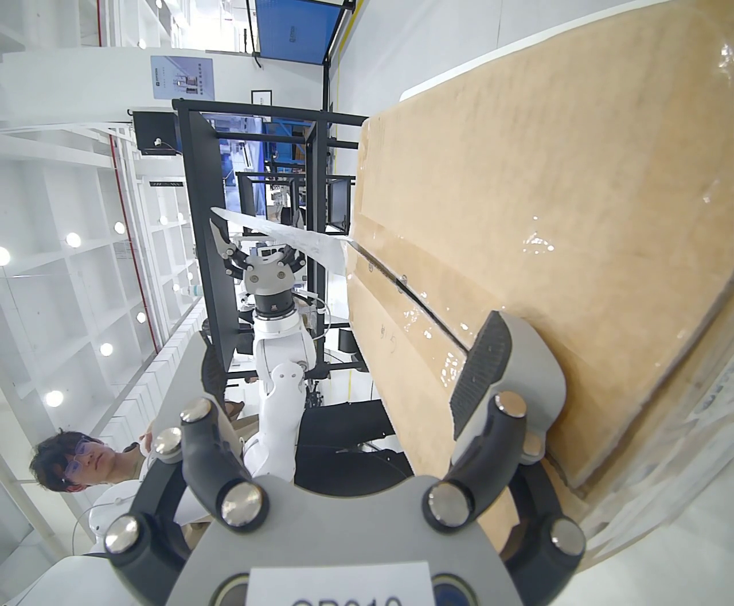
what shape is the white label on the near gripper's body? The visible part of the label looks rectangular.
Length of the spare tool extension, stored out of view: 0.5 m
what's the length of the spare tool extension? 0.5 m
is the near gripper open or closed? The near gripper is open, with its two fingers spread wide apart.
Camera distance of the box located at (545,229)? The z-distance from the camera to the box located at (545,229) is 94 mm.
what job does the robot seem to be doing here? It looks like it's handling a strip of clear tape along the seam of a cardboard box, either sealing or opening it.
